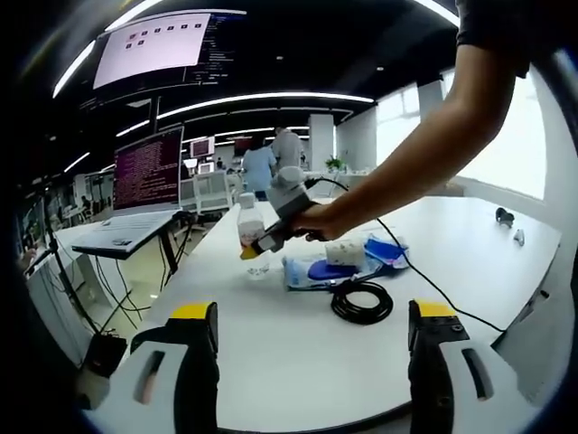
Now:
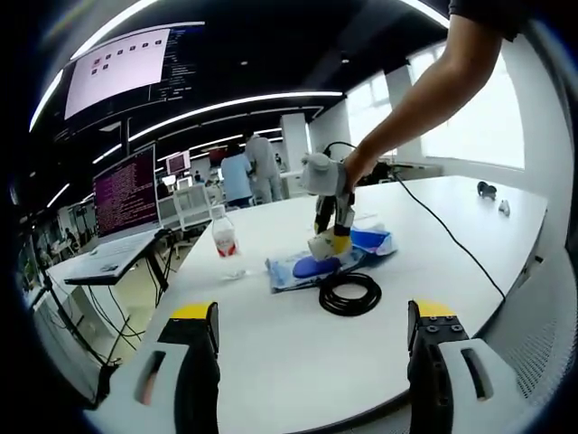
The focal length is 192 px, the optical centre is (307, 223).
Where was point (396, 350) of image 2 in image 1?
[400, 364]
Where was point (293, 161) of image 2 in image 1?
[316, 161]
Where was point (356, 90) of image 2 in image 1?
[387, 99]
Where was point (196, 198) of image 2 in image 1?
[216, 184]
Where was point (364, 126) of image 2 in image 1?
[392, 137]
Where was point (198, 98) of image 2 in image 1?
[231, 86]
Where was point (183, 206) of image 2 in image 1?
[202, 190]
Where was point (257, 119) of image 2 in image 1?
[286, 115]
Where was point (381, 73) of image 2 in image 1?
[414, 85]
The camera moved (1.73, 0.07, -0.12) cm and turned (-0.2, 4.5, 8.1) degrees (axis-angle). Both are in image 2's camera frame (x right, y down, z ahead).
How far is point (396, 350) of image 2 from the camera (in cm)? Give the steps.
Same point in image 1: (400, 364)
Lens distortion: too large to triangulate
Depth ≈ 20.0 cm
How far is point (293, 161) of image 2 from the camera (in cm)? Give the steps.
Same point in image 1: (316, 161)
Lens distortion: small
With the camera's turn undone = (316, 161) rotated by (0.2, -4.5, -8.1) degrees = (292, 161)
Shift in x = 292 - 293 = -1 px, too small to triangulate
Depth ≈ 591.1 cm
